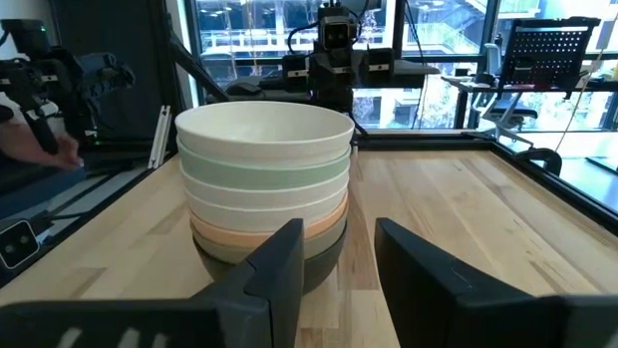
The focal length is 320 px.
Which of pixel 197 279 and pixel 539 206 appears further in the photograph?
pixel 539 206

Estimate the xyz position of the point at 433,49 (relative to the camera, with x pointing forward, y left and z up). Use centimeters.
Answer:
(344.4, -132.6, 133.0)

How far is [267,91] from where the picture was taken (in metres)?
1.147

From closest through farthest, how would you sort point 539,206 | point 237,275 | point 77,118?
point 237,275 < point 539,206 < point 77,118

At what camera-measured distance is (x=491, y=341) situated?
0.048m

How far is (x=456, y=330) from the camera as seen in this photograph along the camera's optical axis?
0.190 feet

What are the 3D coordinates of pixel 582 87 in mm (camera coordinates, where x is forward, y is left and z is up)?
(2214, -1900, 602)

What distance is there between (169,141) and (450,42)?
136.44 inches

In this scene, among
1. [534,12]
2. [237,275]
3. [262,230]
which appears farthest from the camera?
[534,12]

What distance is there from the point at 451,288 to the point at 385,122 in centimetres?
338.8

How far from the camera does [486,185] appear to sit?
57.0 cm

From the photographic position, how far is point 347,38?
515 mm

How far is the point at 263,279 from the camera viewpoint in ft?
0.216

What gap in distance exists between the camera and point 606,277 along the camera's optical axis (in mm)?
350

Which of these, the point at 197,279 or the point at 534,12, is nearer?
the point at 197,279

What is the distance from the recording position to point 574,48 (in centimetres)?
210.1

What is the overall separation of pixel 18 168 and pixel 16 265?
1.364 meters

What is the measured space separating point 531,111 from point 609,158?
87.1cm

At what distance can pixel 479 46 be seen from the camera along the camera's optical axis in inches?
133.40

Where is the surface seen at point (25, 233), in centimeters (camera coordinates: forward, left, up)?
(37.9, 33.1, -7.0)

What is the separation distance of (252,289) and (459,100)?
3.128 m

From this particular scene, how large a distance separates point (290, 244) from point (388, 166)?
60.4 cm

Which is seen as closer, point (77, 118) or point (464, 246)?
point (464, 246)
